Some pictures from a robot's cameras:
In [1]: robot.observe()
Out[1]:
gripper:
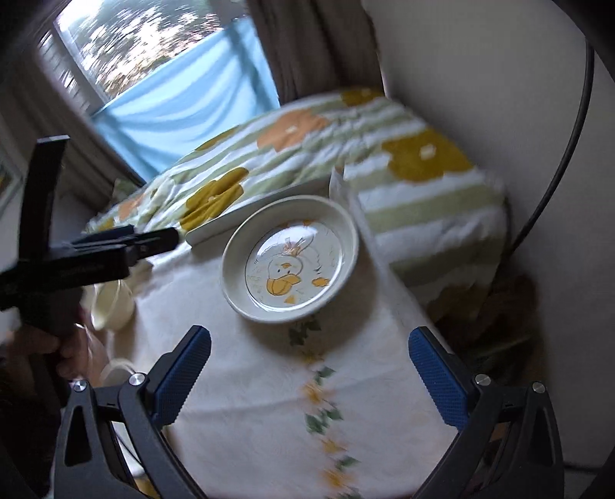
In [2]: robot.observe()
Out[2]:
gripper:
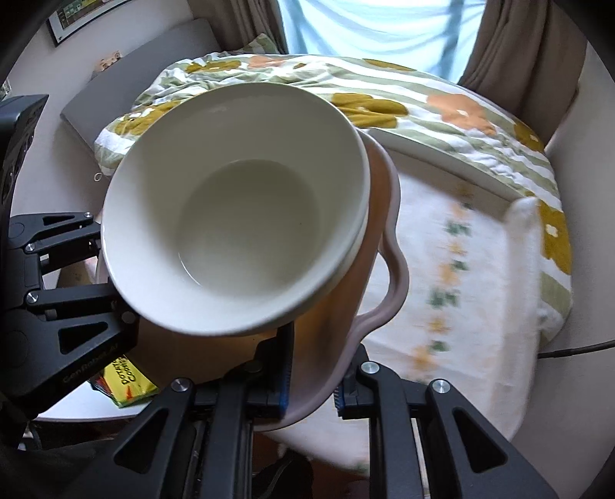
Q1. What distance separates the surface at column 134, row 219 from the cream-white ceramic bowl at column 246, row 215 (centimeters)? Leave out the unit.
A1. 6.4

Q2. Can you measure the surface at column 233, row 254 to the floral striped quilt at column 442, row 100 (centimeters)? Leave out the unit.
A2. 100.0

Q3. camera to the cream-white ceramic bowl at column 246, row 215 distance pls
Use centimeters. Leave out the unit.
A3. 12.7

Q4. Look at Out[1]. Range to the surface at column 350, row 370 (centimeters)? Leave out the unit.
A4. 21.5

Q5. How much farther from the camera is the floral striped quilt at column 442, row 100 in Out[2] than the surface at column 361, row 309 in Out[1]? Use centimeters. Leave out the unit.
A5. 40.4

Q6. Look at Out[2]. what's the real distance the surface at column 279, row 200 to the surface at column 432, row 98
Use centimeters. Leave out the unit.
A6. 94.8

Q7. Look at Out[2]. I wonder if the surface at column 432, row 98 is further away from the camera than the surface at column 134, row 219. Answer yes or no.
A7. Yes.

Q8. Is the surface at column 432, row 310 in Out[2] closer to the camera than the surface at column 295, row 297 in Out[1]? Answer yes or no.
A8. Yes.

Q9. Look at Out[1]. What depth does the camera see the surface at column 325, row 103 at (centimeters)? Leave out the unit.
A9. 87.2

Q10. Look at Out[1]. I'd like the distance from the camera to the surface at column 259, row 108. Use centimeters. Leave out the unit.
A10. 119.8

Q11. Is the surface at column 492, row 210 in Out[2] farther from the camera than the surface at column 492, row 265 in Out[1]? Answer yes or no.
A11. No.

